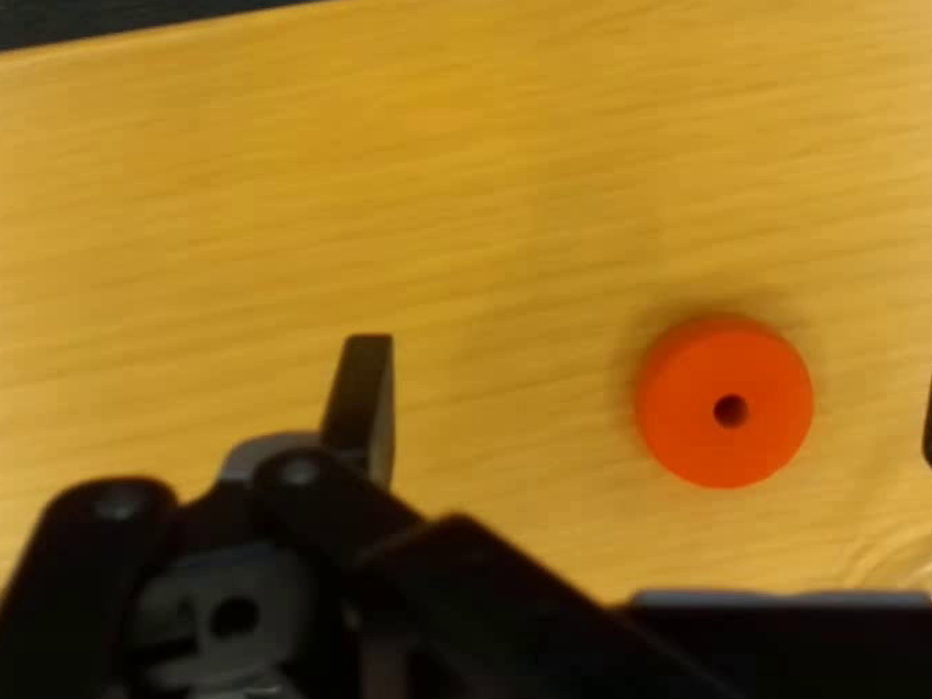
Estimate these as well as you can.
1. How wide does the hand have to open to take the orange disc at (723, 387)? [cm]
3.6 centimeters or so.
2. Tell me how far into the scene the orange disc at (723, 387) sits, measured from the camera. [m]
I'd say 0.206 meters.
